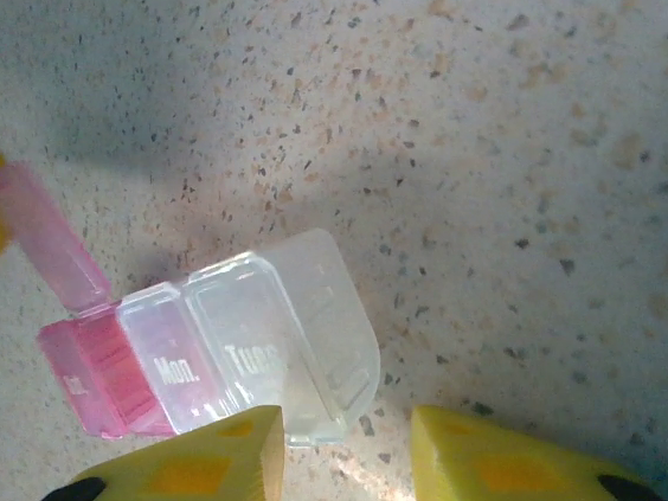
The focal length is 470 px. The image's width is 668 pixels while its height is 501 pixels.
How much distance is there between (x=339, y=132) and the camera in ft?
0.362

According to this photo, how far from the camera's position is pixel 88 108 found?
19.8 cm

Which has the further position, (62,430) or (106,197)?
(62,430)

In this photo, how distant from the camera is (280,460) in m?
0.086

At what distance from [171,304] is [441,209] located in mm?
61

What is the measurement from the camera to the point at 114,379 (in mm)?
129

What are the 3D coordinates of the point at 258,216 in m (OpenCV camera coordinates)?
(-0.021, -0.009, 0.128)

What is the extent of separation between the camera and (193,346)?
0.101 meters

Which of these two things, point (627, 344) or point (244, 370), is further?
point (244, 370)

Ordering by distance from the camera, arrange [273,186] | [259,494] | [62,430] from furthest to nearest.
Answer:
[62,430], [273,186], [259,494]

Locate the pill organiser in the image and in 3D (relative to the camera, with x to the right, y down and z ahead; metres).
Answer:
(233, 347), at (-0.020, 0.020, 0.094)

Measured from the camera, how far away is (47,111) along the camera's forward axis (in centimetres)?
22.6

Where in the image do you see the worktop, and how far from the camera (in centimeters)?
(528, 146), 8.3 centimeters

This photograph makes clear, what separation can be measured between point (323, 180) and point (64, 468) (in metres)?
0.192

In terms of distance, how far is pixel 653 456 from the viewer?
7.0 centimetres

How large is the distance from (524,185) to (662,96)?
0.079ft

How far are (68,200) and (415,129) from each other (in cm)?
17.6

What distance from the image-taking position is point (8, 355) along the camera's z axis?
258 millimetres

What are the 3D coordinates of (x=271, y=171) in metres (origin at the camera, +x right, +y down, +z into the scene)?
(-0.017, -0.021, 0.125)
